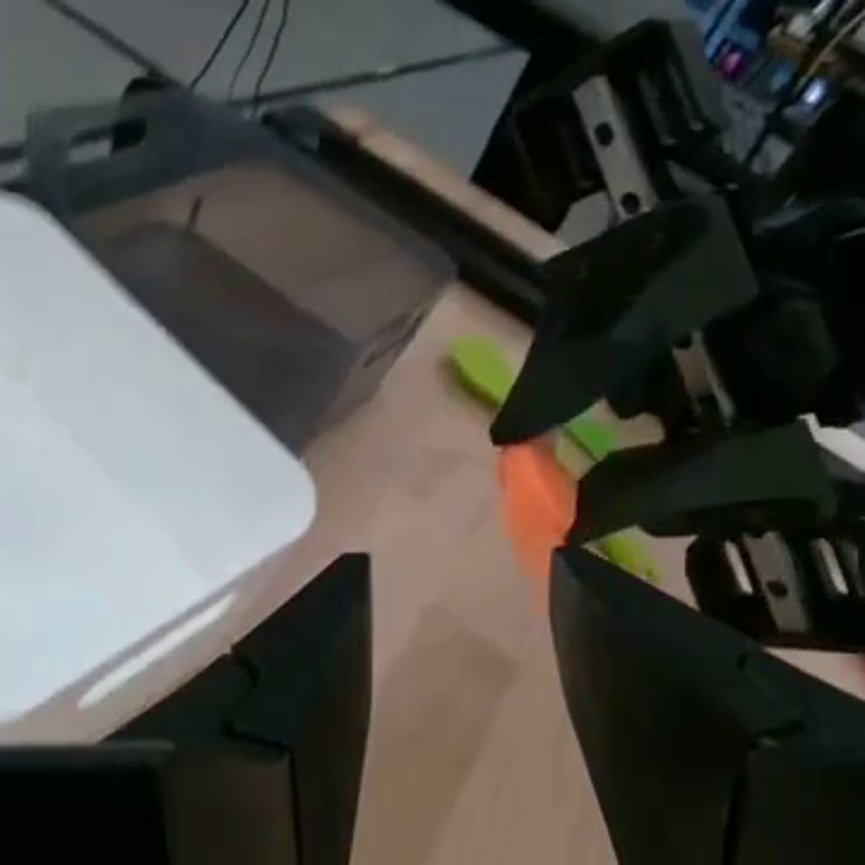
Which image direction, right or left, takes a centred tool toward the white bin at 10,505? left
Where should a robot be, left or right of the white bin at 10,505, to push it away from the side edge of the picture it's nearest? left
